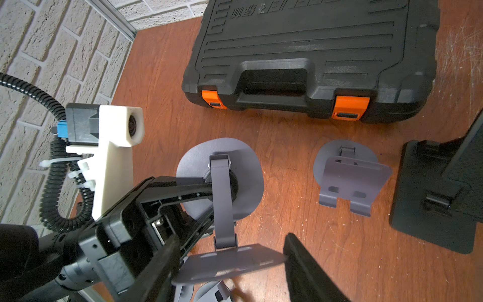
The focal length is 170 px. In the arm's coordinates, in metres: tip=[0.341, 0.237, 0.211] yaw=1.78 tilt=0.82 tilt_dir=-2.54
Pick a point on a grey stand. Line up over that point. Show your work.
Grey stand: at (351, 176)
Where the gripper would land: (239, 241)
Error right in the image ≈ 0.091 m
Error up in the image ≈ 0.048 m
Image right, in the arm's axes = (cos(yaw), sin(yaw)) = (cos(1.78), sin(1.78)) = (-0.208, 0.978)
Image up, in the arm's axes = (-sin(yaw), cos(yaw)) = (-0.978, -0.208)
Move = error right · image right + error up · image up = 0.091 · (-0.208, 0.978) + 0.048 · (-0.978, -0.208) = (-0.066, 0.079) m
New position = tip + move = (0.341, 0.237) + (-0.066, 0.079) = (0.275, 0.316) m
Distance to move = √((-0.066)² + 0.079²) = 0.103 m
Already lined up (within 0.02 m)? 0.103 ≥ 0.02, so no
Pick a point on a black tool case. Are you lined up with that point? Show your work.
Black tool case: at (284, 54)
Where the gripper would land: (239, 241)
Error right in the image ≈ 0.029 m
Error up in the image ≈ 0.220 m
Image right, in the arm's axes = (cos(yaw), sin(yaw)) = (cos(1.78), sin(1.78)) = (-0.208, 0.978)
Image up, in the arm's axes = (-sin(yaw), cos(yaw)) = (-0.978, -0.208)
Move = error right · image right + error up · image up = 0.029 · (-0.208, 0.978) + 0.220 · (-0.978, -0.208) = (-0.221, -0.017) m
New position = tip + move = (0.341, 0.237) + (-0.221, -0.017) = (0.120, 0.220) m
Distance to move = √((-0.221)² + (-0.017)²) = 0.222 m
Lined up (within 0.02 m)? 0.222 ≥ 0.02, so no
